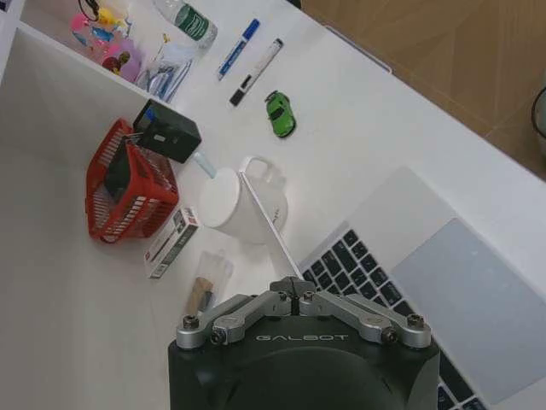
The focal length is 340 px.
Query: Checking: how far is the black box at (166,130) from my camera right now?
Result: 0.677 m
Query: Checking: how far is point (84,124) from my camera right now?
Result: 0.758 m
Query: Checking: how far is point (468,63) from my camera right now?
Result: 1.171 m
